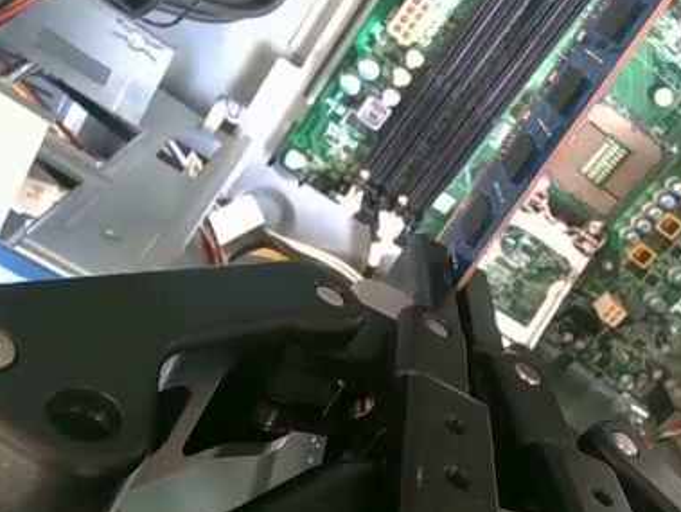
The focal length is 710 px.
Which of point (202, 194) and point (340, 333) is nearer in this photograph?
point (340, 333)

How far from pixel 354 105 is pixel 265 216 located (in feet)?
0.237

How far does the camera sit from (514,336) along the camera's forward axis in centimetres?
32.3

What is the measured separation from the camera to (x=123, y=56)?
26.6 cm

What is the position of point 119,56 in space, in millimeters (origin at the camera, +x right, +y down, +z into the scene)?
(-78, -71, 266)

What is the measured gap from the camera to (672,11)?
28.1cm

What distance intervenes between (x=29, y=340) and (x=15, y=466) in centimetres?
1.5

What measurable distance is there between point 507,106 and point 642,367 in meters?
0.157

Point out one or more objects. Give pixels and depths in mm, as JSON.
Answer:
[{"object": "ram", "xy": [568, 97], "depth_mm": 140}]

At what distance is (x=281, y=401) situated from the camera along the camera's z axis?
0.109 metres

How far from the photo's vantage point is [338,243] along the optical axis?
1.138ft

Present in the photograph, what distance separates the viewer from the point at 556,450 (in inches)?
3.64

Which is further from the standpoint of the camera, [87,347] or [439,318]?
[439,318]

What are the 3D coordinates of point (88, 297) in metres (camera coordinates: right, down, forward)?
(-0.030, 0.005, 0.087)

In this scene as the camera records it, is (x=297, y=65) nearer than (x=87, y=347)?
No

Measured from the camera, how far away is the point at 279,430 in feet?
0.348

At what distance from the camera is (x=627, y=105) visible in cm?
29.8

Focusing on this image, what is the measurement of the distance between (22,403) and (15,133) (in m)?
0.120
